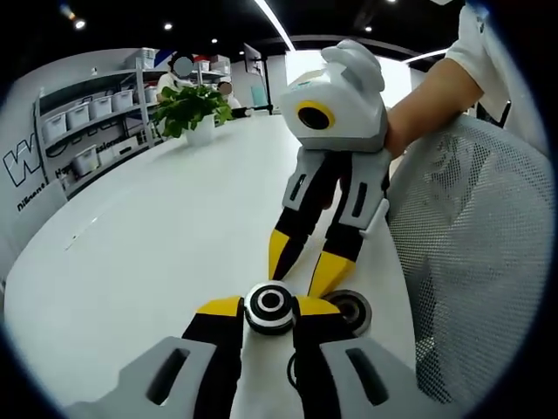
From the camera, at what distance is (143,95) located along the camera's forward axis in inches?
61.79

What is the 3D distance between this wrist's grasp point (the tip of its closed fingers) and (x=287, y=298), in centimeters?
1.4

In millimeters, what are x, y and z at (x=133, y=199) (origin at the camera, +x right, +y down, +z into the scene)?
(-332, -32, 341)

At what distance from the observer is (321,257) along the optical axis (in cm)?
12.9

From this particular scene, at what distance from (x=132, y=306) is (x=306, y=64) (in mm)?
6217

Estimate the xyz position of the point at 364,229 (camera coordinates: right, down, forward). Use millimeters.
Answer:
(61, 11, 116)

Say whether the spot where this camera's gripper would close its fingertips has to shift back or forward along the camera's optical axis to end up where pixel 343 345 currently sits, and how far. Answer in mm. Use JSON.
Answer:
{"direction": "back", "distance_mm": 61}

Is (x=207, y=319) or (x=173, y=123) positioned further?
(x=173, y=123)

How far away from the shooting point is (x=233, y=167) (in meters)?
0.429

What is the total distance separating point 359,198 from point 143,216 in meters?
0.339

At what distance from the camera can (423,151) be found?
196mm

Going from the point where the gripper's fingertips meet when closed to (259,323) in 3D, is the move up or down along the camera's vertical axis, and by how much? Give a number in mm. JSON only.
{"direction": "down", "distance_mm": 19}

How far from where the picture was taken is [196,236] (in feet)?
0.730

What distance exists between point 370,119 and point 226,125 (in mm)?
1450

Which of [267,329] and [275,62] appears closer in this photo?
[267,329]

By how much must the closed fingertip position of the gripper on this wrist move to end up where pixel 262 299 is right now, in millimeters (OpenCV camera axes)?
(-13, 6, 11)

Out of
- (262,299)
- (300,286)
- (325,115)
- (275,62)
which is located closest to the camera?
(325,115)

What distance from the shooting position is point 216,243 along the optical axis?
0.688 ft

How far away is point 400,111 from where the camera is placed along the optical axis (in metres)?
0.153

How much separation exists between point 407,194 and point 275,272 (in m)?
0.224

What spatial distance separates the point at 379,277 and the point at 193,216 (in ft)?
0.847

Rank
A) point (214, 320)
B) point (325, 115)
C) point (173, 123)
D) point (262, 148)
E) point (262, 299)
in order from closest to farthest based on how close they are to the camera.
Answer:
point (214, 320) < point (325, 115) < point (262, 299) < point (262, 148) < point (173, 123)

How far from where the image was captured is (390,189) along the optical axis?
258mm

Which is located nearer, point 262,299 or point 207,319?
point 207,319

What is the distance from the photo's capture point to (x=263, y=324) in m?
0.113

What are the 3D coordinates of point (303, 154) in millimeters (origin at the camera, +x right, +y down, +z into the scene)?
(27, -55, 168)

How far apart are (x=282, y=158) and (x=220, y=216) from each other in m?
0.261
